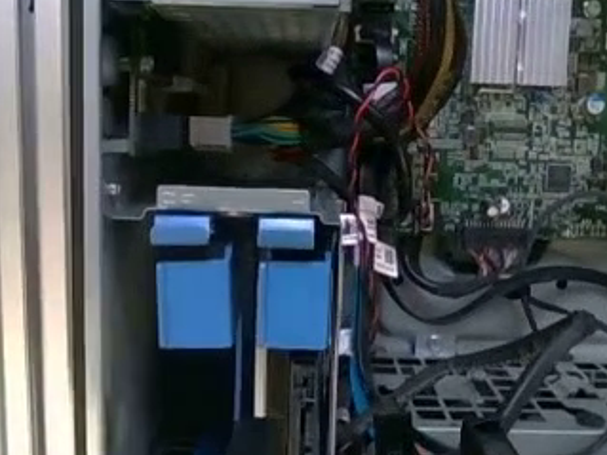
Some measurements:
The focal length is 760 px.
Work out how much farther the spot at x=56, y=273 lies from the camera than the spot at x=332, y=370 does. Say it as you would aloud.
Fifteen centimetres
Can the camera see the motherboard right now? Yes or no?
Yes
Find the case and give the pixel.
x=84, y=37
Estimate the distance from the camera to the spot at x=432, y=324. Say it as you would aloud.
Thirty-seven centimetres
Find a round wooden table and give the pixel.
Not found
